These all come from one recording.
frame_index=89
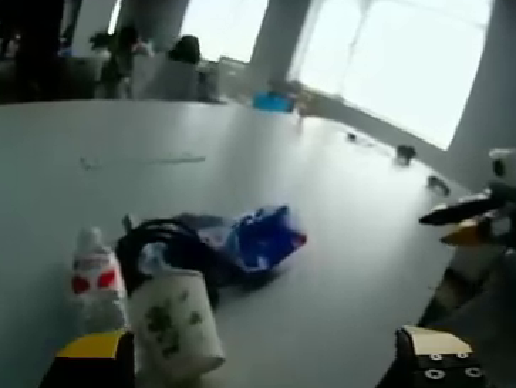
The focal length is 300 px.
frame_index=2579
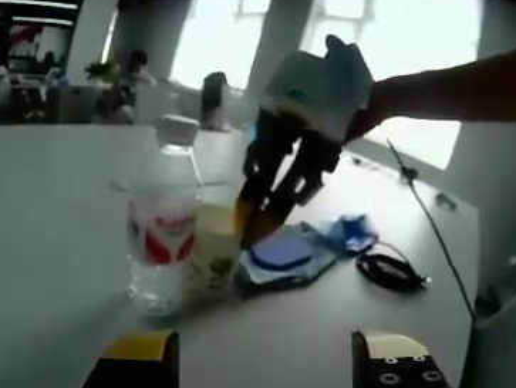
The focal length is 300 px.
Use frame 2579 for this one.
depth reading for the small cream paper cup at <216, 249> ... 28.2cm
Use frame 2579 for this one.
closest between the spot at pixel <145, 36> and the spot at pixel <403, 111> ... the spot at pixel <403, 111>
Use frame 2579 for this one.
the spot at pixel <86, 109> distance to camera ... 263.1cm
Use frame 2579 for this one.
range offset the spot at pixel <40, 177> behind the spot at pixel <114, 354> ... 37.5cm
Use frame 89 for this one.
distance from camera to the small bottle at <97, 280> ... 23.3cm
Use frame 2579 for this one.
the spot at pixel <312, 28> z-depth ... 284.8cm
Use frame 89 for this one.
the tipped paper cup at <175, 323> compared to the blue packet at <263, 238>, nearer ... the tipped paper cup
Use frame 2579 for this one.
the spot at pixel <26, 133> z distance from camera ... 67.5cm
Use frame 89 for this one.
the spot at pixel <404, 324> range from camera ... 36.9cm
